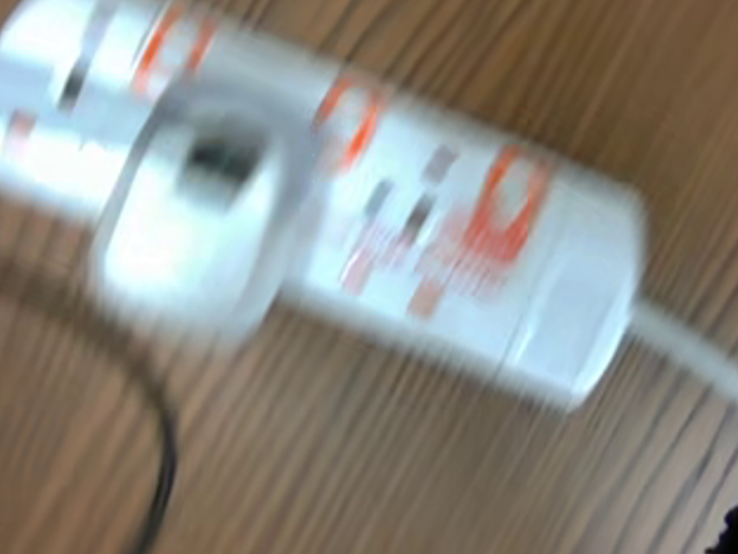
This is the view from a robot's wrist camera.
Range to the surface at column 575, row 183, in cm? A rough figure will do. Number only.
23
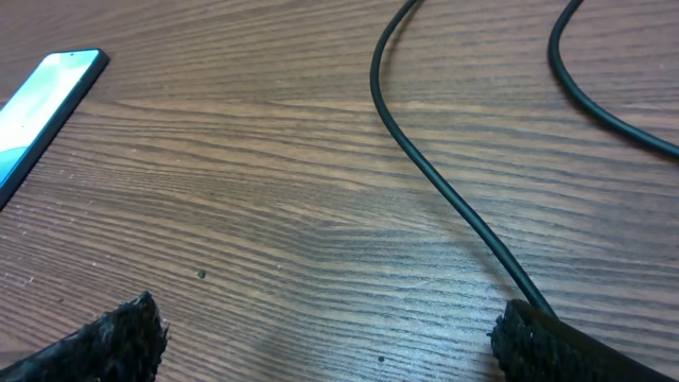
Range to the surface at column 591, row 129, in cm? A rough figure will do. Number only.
15
